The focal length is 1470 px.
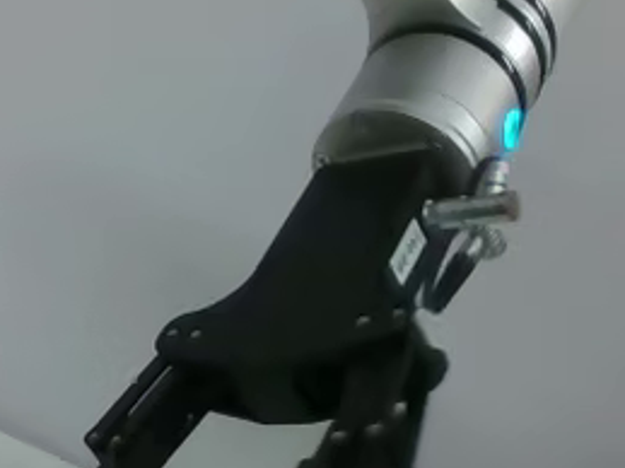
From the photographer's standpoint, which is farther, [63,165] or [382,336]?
[63,165]

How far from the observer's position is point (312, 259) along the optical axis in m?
0.467

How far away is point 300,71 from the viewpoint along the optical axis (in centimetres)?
87.8

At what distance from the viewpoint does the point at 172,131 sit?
2.909 feet

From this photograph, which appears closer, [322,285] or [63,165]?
[322,285]

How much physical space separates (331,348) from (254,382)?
2.9 centimetres

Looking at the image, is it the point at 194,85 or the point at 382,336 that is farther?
the point at 194,85

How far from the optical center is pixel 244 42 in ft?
2.886

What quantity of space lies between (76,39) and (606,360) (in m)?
0.364

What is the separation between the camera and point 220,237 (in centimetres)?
88.8

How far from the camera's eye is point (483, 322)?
2.878 feet

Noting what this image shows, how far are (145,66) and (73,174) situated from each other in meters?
0.079

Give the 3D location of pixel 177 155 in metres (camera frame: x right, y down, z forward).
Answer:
(-0.081, -0.048, 0.887)

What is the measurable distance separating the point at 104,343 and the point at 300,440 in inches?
5.27

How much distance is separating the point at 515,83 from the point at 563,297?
0.370m

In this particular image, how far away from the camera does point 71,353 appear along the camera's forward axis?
900 mm

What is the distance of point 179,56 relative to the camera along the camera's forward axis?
883mm

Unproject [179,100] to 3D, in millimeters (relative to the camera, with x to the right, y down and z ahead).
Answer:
(-79, -80, 885)

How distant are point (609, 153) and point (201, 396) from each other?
456 millimetres

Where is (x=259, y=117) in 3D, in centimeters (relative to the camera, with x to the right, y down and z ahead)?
(-3.2, -6.9, 88.2)

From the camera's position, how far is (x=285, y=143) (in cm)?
88.1
